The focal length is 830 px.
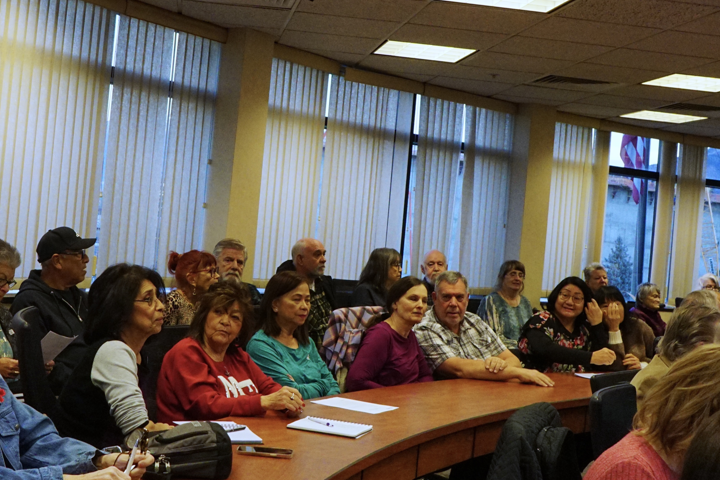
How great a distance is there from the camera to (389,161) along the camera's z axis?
885 cm

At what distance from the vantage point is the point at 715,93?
316 inches

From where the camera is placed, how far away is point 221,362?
333 centimetres

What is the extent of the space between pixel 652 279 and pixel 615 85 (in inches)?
151

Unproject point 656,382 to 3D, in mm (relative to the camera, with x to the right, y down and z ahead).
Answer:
(720, 346, 2017)

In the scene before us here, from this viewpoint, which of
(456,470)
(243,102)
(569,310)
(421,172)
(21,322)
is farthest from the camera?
(421,172)

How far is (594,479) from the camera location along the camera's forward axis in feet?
6.19

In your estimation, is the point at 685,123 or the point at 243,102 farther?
the point at 685,123

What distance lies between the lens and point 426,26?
20.9 feet

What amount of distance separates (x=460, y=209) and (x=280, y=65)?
9.63 ft

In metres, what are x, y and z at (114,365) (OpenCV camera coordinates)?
(-0.81, 0.41, 2.75)

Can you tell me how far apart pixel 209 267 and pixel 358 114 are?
12.0 feet

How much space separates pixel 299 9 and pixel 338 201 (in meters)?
2.52

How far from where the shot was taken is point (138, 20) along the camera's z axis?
6520 millimetres

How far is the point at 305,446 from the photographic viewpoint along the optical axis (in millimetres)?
2672

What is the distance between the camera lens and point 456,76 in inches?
327

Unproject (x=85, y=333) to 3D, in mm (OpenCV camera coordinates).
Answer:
(-965, 328, 2928)

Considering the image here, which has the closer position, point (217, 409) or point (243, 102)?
point (217, 409)

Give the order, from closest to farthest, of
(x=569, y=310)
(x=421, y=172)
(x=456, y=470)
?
1. (x=456, y=470)
2. (x=569, y=310)
3. (x=421, y=172)

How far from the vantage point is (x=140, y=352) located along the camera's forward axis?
3.15 meters

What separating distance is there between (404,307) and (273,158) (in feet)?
12.1

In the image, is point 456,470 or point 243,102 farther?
point 243,102

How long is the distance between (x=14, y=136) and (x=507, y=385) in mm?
3709
